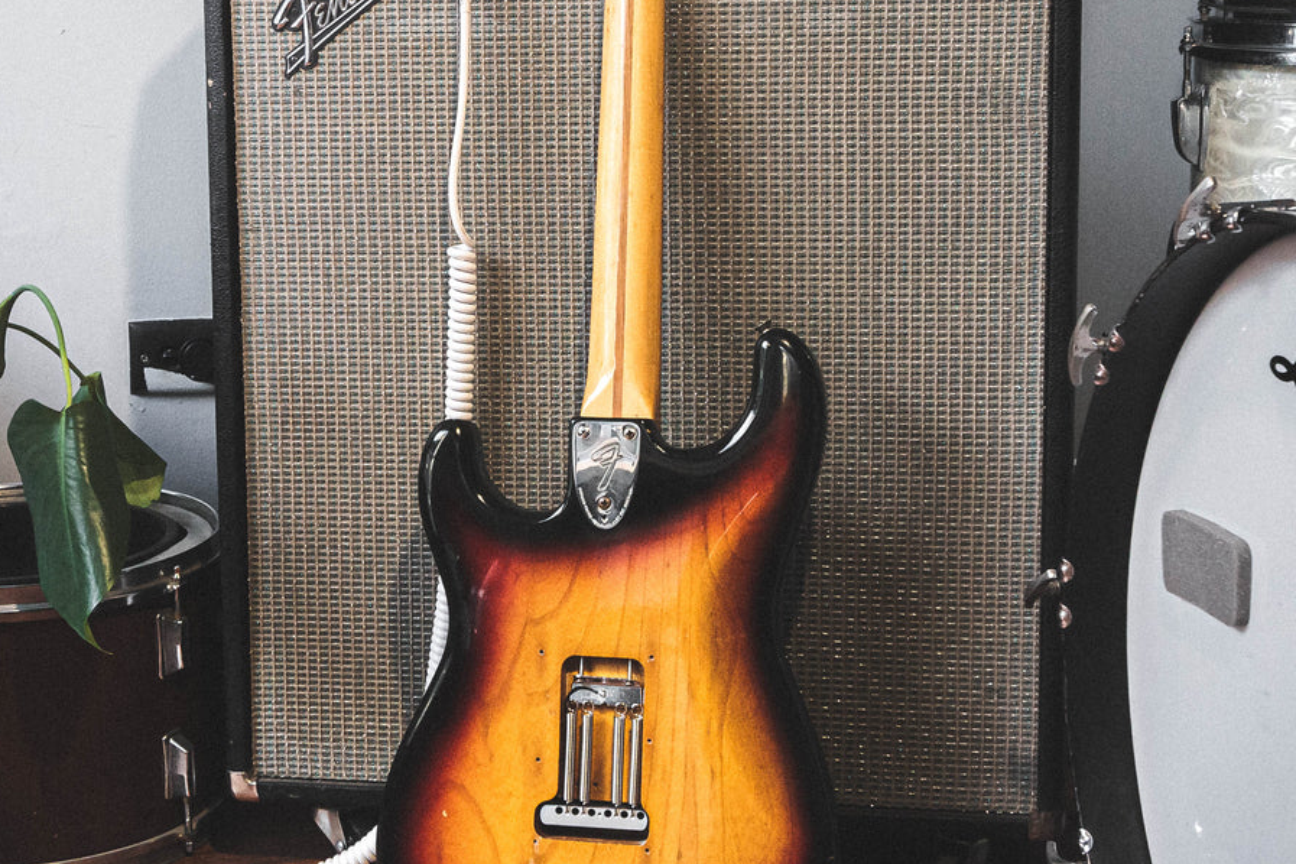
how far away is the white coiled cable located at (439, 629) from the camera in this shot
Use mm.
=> 1496 millimetres.
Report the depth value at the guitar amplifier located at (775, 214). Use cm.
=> 152.2 centimetres.
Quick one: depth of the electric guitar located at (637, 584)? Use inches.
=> 55.1 inches.
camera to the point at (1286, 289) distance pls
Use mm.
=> 1166 millimetres.
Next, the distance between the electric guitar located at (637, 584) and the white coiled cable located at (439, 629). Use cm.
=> 17.8 centimetres.
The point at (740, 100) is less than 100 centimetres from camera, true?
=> No.
